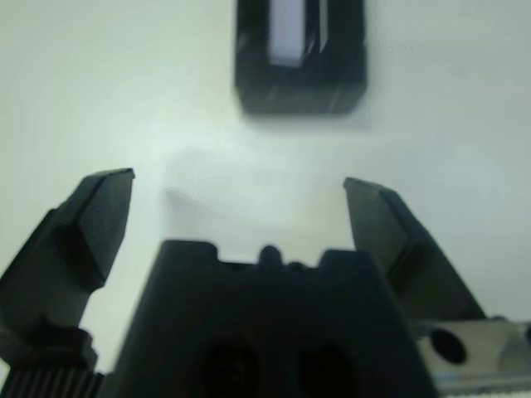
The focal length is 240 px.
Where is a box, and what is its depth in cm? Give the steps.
Location: (299, 84)
Edge pixels: (236, 58), (366, 58)
Span in the image = 366 − 236 = 130 px
True span ≈ 6.1 cm
Depth = focal length × true span ÷ span in the image = 240 × 6.1 ÷ 130 = 11.3 cm
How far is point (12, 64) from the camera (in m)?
0.160
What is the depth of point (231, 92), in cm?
14.1
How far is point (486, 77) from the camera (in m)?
0.131
